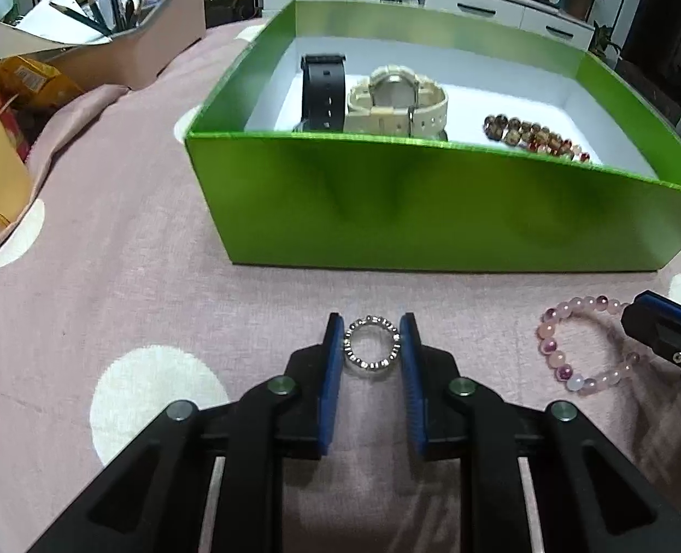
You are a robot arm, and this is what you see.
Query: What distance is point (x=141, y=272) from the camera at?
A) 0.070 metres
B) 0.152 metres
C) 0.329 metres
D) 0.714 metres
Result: B)
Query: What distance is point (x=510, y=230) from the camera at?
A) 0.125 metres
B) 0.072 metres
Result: A)
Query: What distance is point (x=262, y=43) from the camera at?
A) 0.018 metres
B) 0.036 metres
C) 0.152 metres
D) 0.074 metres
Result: C)
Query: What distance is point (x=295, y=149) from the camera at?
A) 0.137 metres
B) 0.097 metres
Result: B)
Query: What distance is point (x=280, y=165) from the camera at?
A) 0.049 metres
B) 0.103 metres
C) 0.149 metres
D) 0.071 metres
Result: B)
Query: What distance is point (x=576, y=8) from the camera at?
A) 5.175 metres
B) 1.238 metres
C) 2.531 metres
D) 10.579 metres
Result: B)
